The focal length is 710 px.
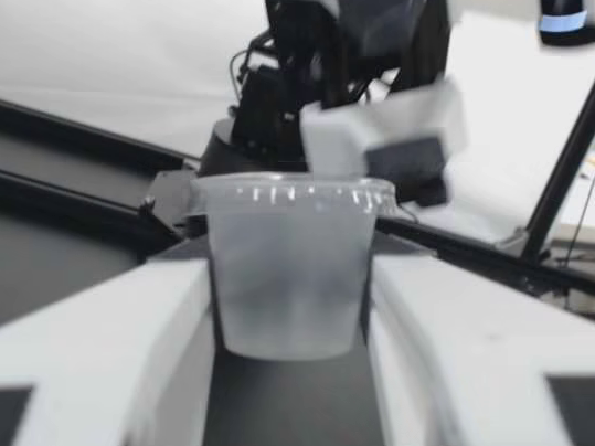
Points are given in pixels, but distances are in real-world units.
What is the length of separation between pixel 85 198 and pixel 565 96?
526mm

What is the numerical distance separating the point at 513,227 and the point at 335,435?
47.3 centimetres

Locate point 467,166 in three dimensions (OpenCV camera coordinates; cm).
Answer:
(20.0, -6.7, 82.9)

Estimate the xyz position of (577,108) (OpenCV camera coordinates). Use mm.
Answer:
(311, -127, 778)

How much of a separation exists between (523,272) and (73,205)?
0.485m

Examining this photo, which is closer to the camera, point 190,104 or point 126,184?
point 126,184

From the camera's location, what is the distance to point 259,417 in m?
0.427

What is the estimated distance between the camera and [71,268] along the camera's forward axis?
50.4cm

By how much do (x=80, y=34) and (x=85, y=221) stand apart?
12.80 inches

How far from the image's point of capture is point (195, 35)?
2.735ft

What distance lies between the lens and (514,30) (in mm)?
762

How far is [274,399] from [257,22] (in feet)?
1.725

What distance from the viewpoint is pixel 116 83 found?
0.839 m

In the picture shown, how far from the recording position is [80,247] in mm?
533

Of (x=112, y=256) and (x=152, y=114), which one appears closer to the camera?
(x=112, y=256)

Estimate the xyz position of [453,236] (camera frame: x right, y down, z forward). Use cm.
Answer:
(17.0, 1.5, 77.1)

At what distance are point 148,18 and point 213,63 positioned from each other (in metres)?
0.092

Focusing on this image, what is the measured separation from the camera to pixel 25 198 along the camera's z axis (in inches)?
22.34

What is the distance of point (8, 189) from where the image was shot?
0.565 metres

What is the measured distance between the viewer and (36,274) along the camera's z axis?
19.01 inches
